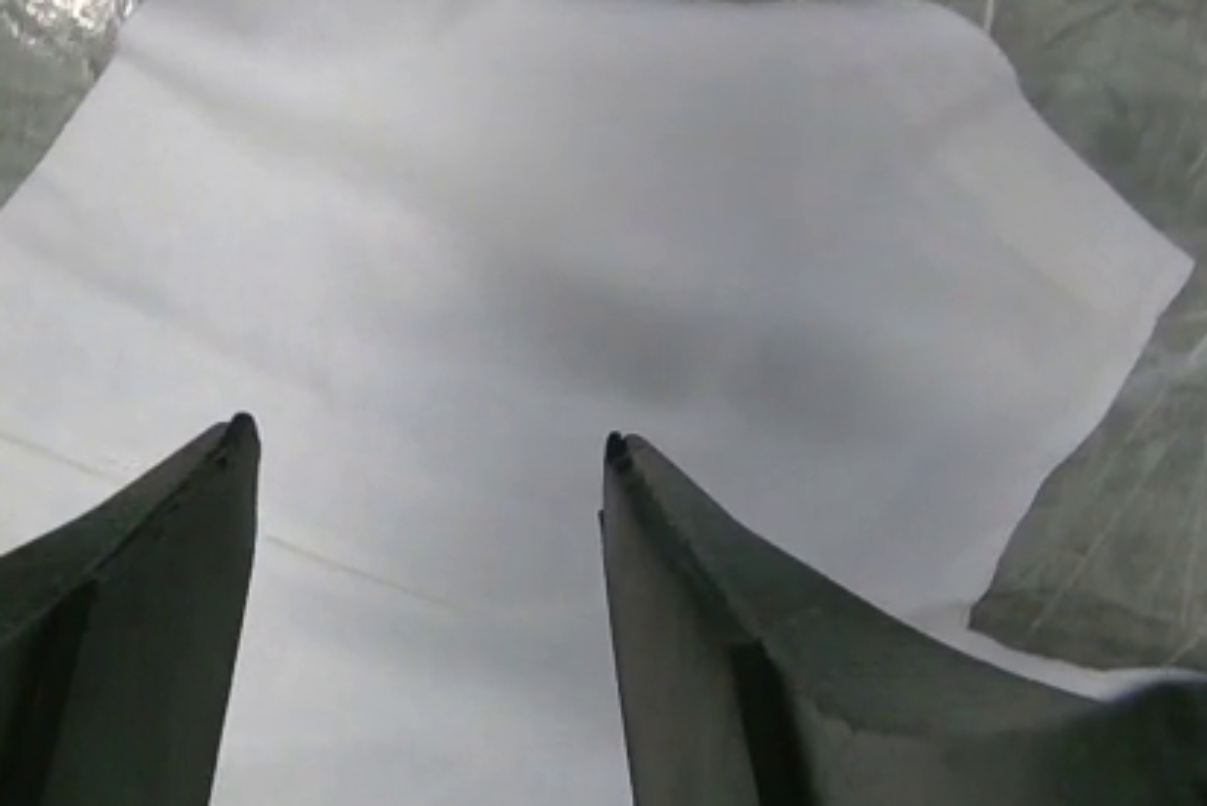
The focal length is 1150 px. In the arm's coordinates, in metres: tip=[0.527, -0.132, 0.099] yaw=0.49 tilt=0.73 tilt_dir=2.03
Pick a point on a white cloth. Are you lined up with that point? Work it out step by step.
White cloth: pixel (440, 230)
Where the gripper would land if lowered vertically: (436, 345)
Error right in the image ≈ 0.001 m
Error up in the image ≈ 0.022 m
Image right, in the arm's axes = (cos(yaw), sin(yaw)) = (cos(0.49), sin(0.49)) = (0.882, 0.471)
Image up, in the arm's axes = (-sin(yaw), cos(yaw)) = (-0.471, 0.882)
Move = error right × image right + error up × image up = 0.001 × (0.882, 0.471) + 0.022 × (-0.471, 0.882) = (-0.009, 0.020) m
Target = tip + move = (0.527, -0.132) + (-0.009, 0.020) = (0.518, -0.112) m
Distance to move = √((-0.009)² + 0.020²) = 0.022 m
Lined up (within 0.02 m)? 0.022 ≥ 0.02, so no
